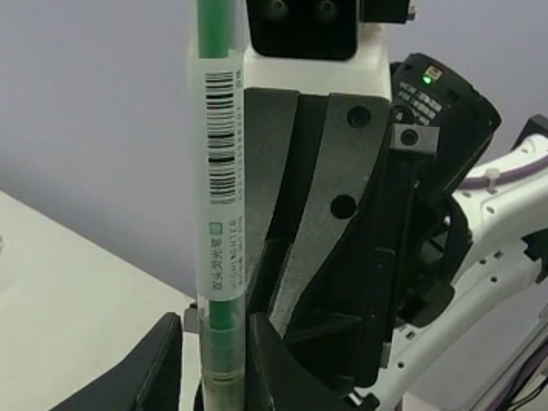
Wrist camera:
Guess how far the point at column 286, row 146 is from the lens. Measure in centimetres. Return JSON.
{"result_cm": 20.4}
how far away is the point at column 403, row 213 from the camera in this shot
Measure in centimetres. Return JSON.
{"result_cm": 22.4}
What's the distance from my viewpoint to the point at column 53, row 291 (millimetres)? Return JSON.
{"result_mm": 668}
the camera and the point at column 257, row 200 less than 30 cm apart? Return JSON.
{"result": true}
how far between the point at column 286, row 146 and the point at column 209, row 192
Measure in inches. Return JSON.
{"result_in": 3.7}
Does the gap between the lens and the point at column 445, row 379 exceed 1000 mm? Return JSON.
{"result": false}
